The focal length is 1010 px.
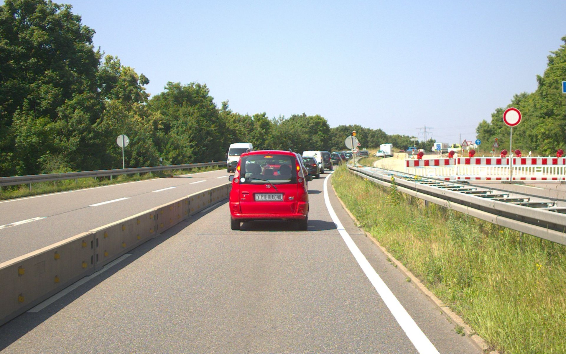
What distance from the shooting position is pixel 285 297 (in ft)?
36.1

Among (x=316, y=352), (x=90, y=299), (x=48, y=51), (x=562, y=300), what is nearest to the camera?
(x=316, y=352)

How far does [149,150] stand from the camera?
78374 millimetres

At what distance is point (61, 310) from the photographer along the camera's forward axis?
1000cm

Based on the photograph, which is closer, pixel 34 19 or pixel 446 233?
pixel 446 233

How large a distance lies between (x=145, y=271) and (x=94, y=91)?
173ft

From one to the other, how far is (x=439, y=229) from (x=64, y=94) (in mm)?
51804

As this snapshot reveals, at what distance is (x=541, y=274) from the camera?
9.56 m

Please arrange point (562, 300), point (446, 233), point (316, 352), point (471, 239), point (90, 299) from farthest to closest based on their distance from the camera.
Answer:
point (446, 233)
point (471, 239)
point (90, 299)
point (562, 300)
point (316, 352)

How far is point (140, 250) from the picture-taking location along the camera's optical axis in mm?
16315

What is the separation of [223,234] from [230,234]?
21cm

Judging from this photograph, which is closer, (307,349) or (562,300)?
(307,349)

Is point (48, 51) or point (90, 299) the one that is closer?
point (90, 299)

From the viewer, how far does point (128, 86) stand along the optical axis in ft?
219

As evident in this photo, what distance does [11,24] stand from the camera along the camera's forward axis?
64597 mm

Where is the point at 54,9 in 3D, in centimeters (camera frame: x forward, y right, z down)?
(6530, -1465, -1052)

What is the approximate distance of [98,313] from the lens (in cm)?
999

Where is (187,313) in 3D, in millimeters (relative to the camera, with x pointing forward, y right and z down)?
(9843, -914, 1354)

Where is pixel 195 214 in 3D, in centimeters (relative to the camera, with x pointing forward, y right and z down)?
(2450, -208, 100)

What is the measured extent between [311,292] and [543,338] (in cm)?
436

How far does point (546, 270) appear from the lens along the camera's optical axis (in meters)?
9.26

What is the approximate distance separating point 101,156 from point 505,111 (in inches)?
1265

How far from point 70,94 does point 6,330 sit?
2234 inches
